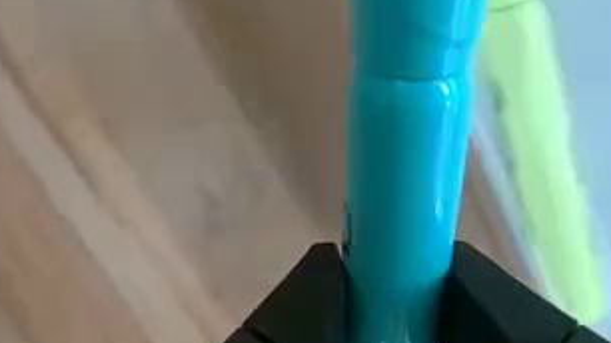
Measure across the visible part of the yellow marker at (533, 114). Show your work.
Physical size ≈ 2.2 cm
Edge pixels: (495, 122), (567, 108)
Size in pixels = √((567 - 495)² + (122 - 108)²) = 73 px
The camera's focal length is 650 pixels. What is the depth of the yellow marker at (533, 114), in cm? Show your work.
Depth = focal length × physical size / size in pixels = 650 × 2.2 / 73 = 19.6 cm
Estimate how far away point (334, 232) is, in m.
0.189
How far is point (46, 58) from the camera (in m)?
0.164
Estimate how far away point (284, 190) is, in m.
0.183
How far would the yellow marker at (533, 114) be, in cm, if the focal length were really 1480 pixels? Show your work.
Depth = focal length × physical size / size in pixels = 1480 × 2.2 / 73 = 44.6 cm
